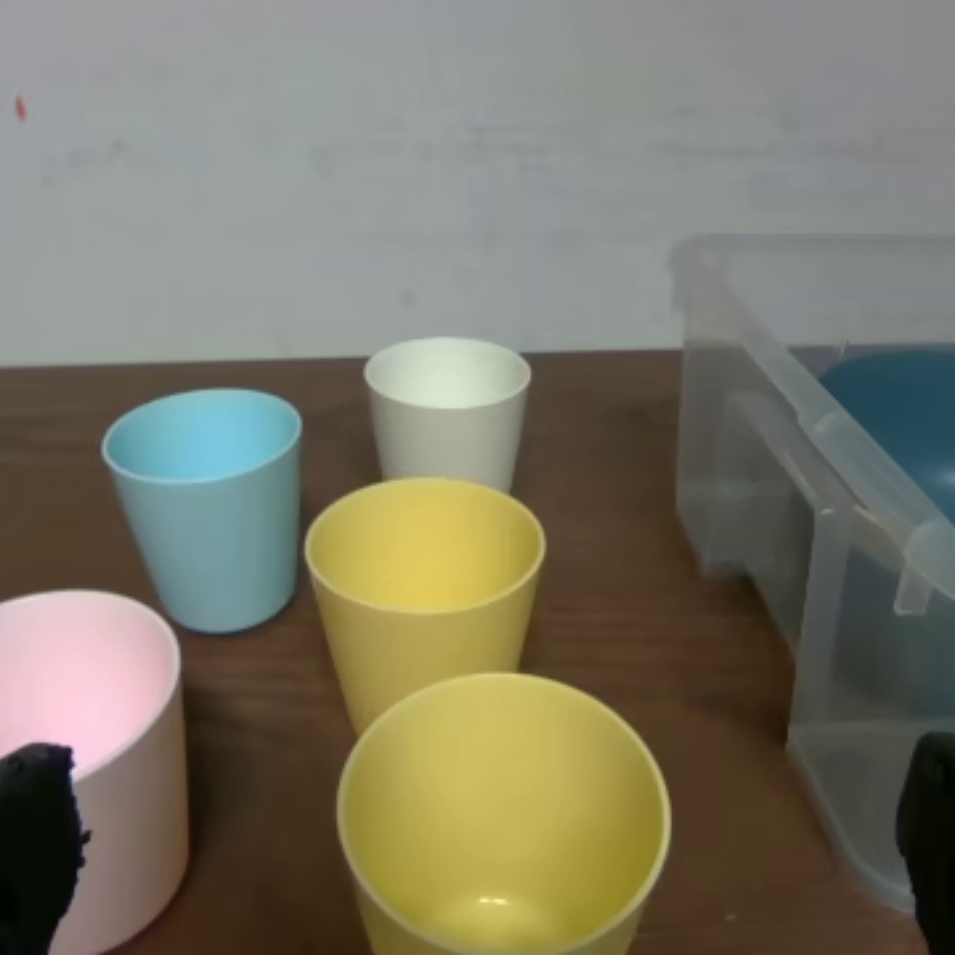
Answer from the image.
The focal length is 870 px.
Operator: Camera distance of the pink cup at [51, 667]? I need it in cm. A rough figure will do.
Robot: About 26cm.
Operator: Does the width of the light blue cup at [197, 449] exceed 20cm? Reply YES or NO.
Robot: NO.
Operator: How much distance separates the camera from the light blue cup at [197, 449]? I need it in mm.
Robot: The depth is 363mm.
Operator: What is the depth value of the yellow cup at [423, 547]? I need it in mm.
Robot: I'd say 318mm.
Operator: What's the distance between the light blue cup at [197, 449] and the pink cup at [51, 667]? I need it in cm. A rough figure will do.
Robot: I get 13cm.
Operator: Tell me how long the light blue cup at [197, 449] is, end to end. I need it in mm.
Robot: 99mm end to end.
